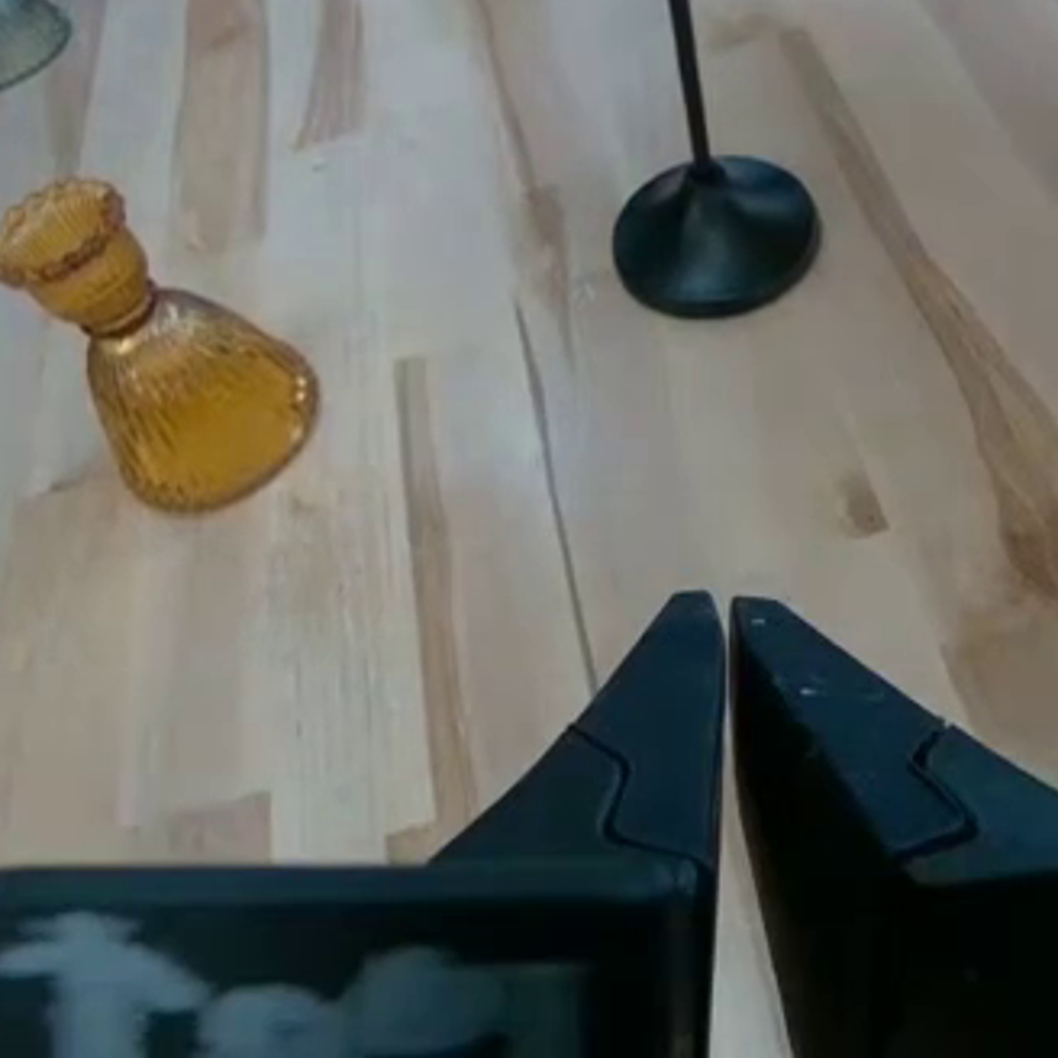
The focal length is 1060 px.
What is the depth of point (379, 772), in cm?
26.9
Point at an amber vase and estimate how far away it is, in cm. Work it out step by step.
Position in the image: (201, 385)
Edge pixels: (60, 181), (256, 484)
Size in the image = sqrt((256 - 60)**2 + (484 - 181)**2) = 361 px
Physical size ~ 10.0 cm
Distance from the camera = focal length * physical size / size in the image = 1060 * 10.0 / 361 = 29.4 cm
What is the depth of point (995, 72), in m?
0.371
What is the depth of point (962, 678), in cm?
25.4
